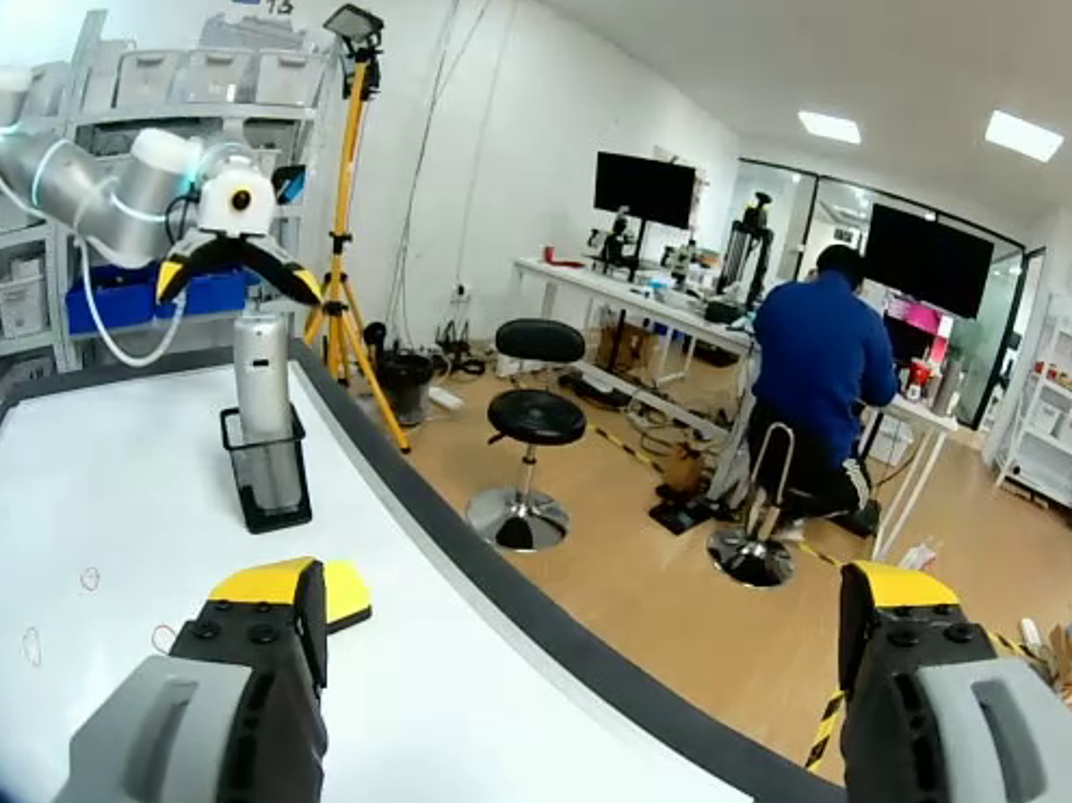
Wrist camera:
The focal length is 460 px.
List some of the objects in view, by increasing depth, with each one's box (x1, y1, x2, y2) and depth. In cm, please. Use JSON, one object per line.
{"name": "white storage bin", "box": [256, 50, 325, 106], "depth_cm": 127.1}
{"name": "blue storage bin", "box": [156, 268, 247, 318], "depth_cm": 132.7}
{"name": "black monitor", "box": [864, 206, 994, 318], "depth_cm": 144.7}
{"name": "black stool", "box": [466, 318, 587, 552], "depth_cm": 159.5}
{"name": "yellow tripod", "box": [303, 58, 409, 455], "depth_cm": 178.0}
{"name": "black monitor", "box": [593, 152, 695, 229], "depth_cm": 236.5}

